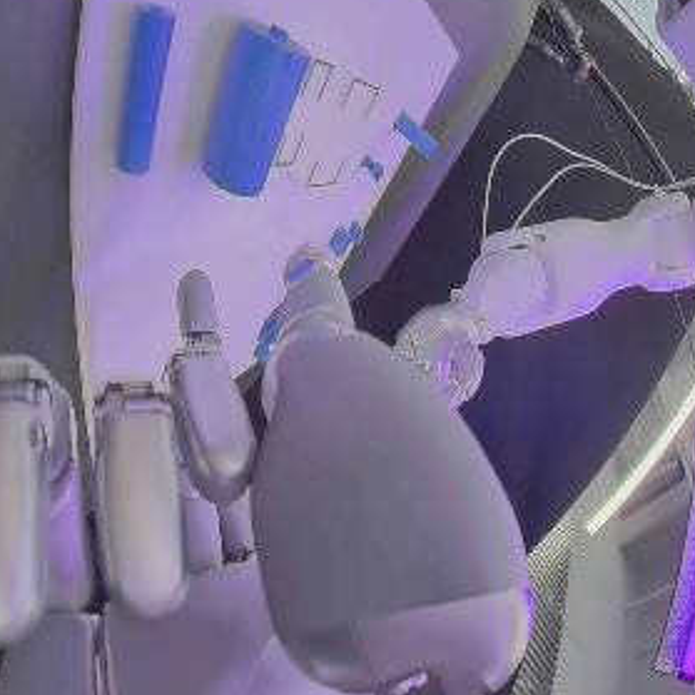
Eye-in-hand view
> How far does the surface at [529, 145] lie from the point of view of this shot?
About 69.0 cm.
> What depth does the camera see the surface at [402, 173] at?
Somewhere near 46.4 cm.
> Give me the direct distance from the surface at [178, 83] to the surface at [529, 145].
Somewhere around 81.6 cm.
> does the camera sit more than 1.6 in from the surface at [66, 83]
Yep
